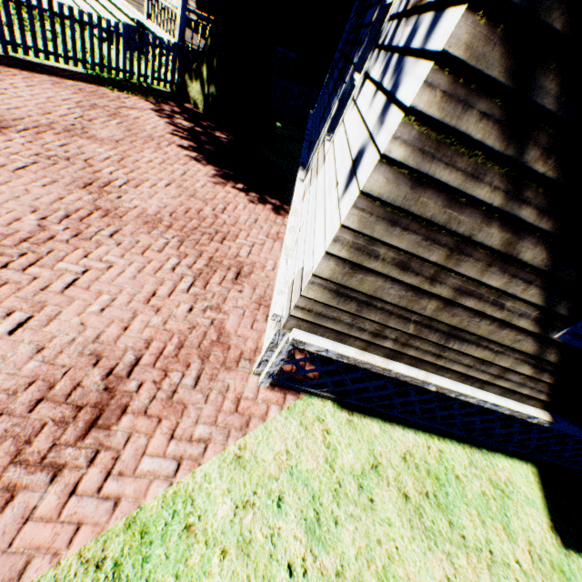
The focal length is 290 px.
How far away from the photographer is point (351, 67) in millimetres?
4191

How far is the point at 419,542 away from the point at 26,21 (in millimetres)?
14962

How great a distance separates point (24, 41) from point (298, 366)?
9.76m

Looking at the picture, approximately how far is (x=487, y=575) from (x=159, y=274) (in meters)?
4.85

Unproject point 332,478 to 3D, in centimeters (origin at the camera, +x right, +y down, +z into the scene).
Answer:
(41, 188, 291)

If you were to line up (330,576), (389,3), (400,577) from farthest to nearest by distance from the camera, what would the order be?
1. (389,3)
2. (400,577)
3. (330,576)

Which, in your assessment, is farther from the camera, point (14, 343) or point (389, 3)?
point (389, 3)

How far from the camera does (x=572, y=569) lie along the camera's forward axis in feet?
10.5

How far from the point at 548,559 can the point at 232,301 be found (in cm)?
465

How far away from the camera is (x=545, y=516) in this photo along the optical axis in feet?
11.6

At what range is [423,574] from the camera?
2631 mm

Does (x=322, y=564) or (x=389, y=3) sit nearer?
(x=322, y=564)

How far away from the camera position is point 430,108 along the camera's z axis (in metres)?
1.47

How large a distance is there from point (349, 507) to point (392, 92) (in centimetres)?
346

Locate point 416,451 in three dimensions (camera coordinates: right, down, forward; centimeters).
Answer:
(151, 193, 349)

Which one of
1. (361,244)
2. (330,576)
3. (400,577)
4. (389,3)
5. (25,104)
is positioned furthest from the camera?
(25,104)

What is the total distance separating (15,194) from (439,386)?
18.8ft

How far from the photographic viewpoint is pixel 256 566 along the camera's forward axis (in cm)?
225

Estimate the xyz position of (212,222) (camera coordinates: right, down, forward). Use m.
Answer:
(-1.40, -1.22, 5.17)

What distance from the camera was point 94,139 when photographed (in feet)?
18.4

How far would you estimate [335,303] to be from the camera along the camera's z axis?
239 centimetres

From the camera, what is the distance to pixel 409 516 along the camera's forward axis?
2.93 m
